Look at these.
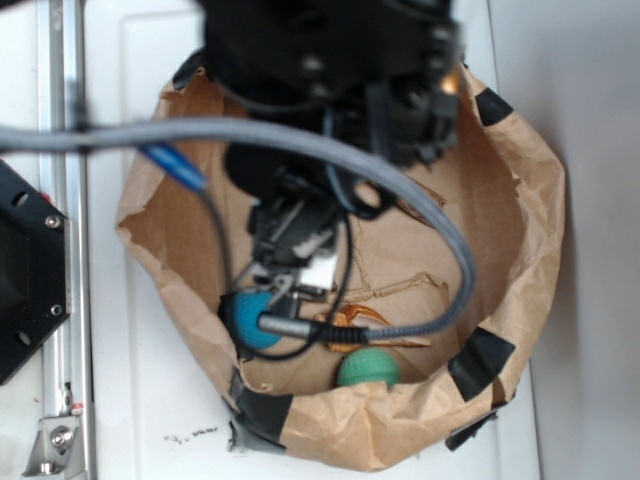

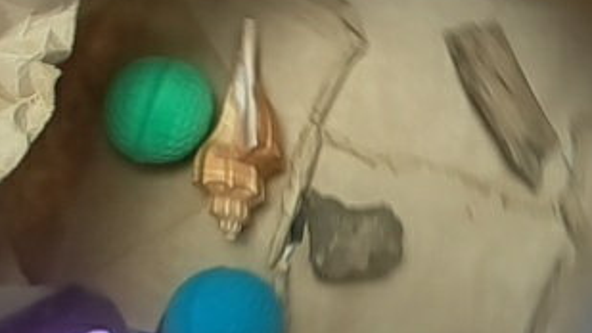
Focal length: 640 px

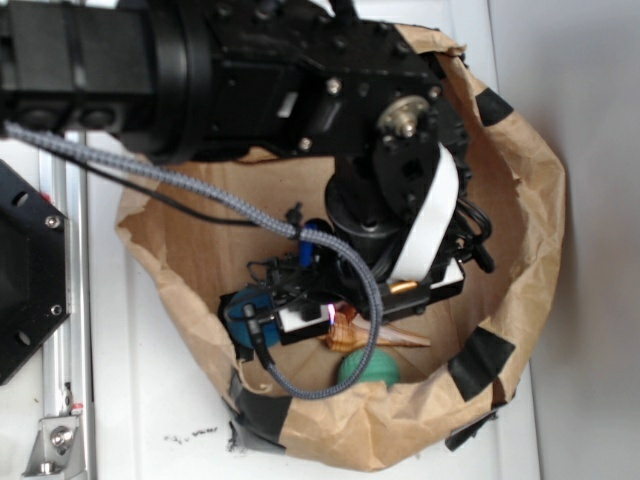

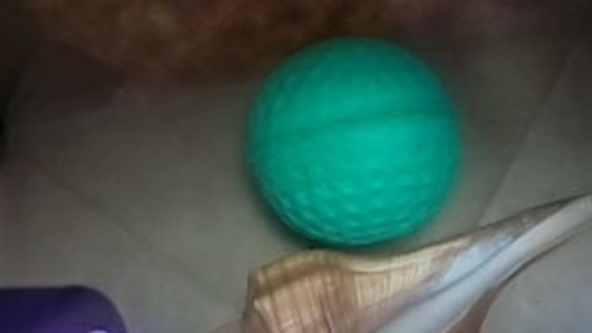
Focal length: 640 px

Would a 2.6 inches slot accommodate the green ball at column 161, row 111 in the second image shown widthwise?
Yes

